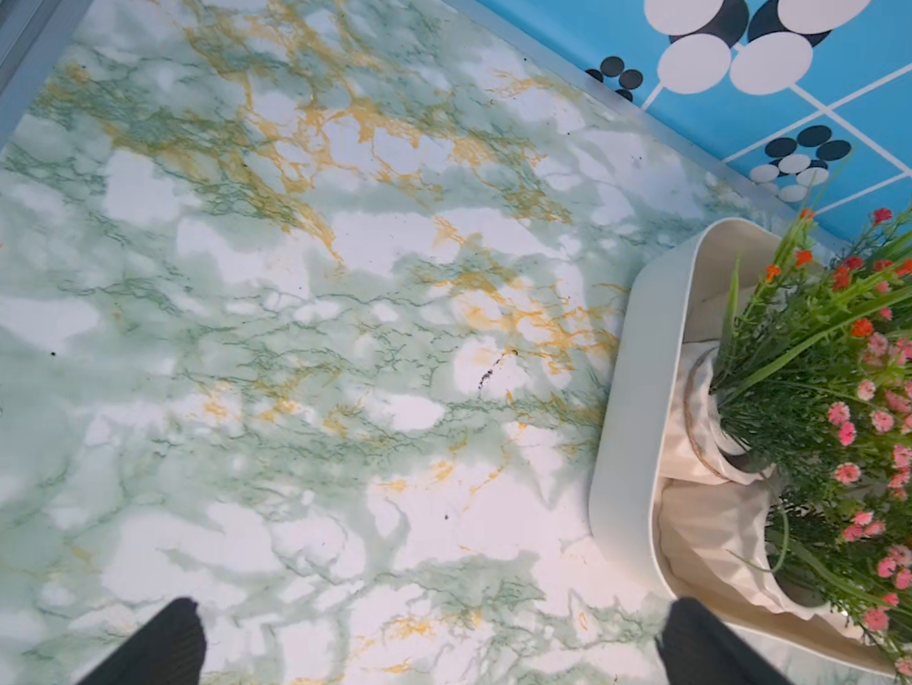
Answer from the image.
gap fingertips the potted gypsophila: 0.285 m
